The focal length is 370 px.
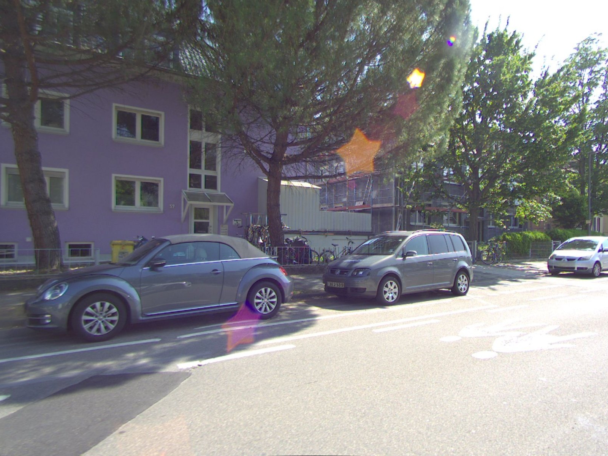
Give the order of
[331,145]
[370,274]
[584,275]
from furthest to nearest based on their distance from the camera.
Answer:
[584,275], [331,145], [370,274]

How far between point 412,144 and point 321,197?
57.6ft

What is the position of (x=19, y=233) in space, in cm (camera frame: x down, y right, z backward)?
(18, -1008, -1363)

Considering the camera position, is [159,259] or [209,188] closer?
[159,259]

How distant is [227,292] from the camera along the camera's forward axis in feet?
20.7

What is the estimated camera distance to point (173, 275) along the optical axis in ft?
19.1

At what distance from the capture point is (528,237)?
20.9 metres

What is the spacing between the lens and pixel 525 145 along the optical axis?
1660 centimetres

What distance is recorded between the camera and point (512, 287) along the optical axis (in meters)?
9.89

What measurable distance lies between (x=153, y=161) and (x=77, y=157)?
268 centimetres

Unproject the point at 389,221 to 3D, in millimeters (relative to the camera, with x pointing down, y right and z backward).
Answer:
(-378, 5340, -23080)

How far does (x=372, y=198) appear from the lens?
24.5 metres

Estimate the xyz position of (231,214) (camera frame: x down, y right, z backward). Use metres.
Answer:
(-0.60, -3.40, -17.79)

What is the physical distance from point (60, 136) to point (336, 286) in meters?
12.3

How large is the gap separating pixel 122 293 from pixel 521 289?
30.1ft

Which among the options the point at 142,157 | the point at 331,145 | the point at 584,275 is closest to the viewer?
the point at 331,145

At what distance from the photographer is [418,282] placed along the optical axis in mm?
8750

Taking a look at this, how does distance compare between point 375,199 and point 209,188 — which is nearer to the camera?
point 209,188

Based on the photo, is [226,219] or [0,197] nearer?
[0,197]

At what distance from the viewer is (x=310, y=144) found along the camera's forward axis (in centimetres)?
1173

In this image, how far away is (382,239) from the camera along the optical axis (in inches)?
403

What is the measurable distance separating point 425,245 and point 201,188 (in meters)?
11.2

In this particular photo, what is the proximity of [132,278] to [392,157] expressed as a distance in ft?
37.6
